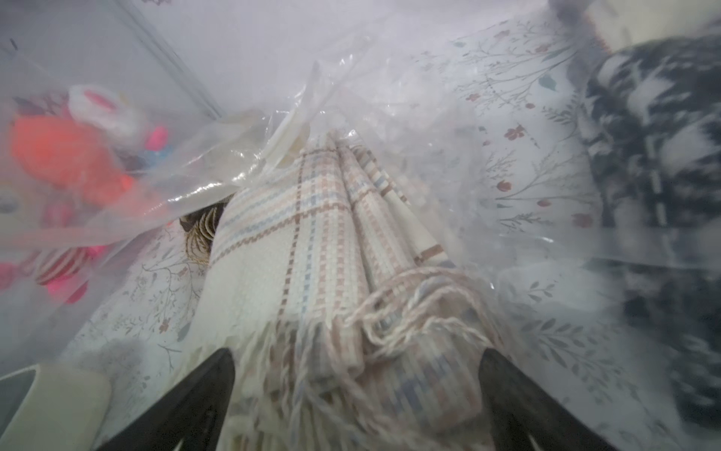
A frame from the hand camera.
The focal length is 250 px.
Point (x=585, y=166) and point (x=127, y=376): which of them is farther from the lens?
Point (x=127, y=376).
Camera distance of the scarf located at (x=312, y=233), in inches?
6.9 inches.
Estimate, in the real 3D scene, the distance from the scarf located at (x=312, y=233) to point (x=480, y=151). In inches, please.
7.1 inches.
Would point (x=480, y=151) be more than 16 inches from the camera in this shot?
Nope.
